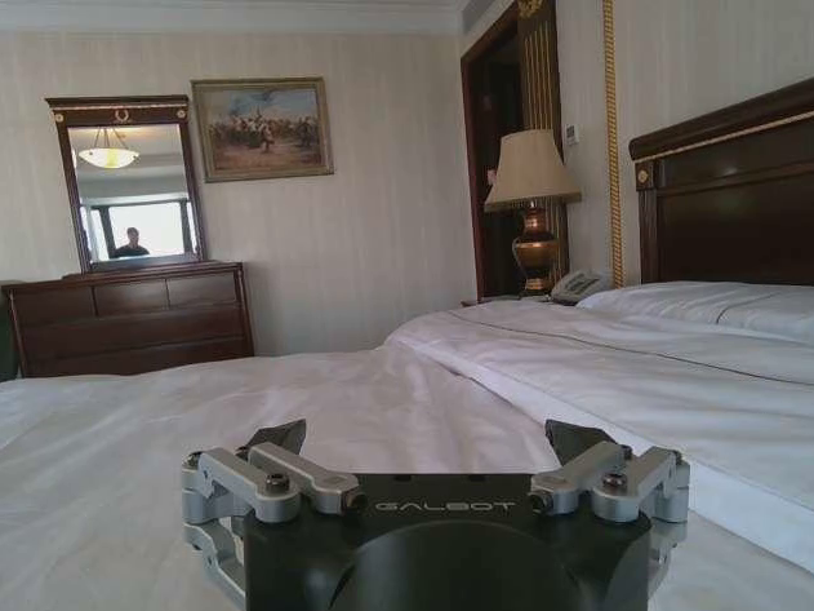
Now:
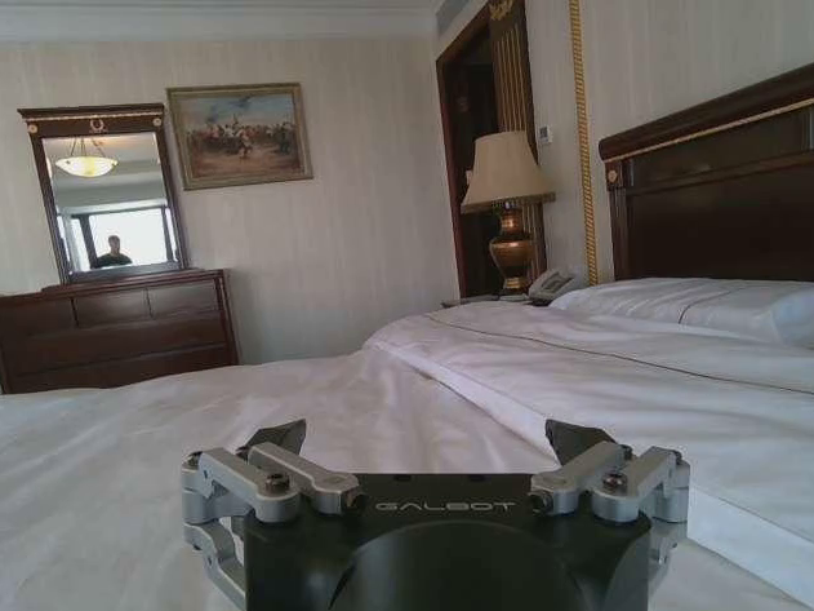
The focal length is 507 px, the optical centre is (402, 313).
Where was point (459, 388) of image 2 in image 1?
[491, 384]
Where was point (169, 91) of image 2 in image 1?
[194, 83]
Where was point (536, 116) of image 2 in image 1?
[562, 116]
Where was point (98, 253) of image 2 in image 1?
[117, 244]
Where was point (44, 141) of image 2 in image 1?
[70, 131]
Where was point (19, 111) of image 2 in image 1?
[47, 100]
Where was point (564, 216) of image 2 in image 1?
[589, 217]
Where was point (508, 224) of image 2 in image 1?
[532, 223]
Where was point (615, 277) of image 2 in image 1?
[642, 279]
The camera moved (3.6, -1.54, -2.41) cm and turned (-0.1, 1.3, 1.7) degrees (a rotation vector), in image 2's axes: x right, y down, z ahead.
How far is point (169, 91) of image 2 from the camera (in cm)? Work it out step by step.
Match in image 1: (194, 83)
Lens distortion: small
Without the rotation = (194, 83) rotated by (0.1, -1.3, -1.7) degrees = (173, 86)
Shift in y = 86 − 91 = -5 px, too small to triangulate
Estimated depth ≈ 303.2 cm
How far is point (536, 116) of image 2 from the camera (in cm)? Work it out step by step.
Match in image 1: (562, 116)
Lens distortion: small
Without the rotation = (562, 116) rotated by (0.1, -1.3, -1.7) degrees = (544, 112)
Shift in x = 544 − 536 = 8 px, too small to triangulate
Estimated depth ≈ 240.5 cm
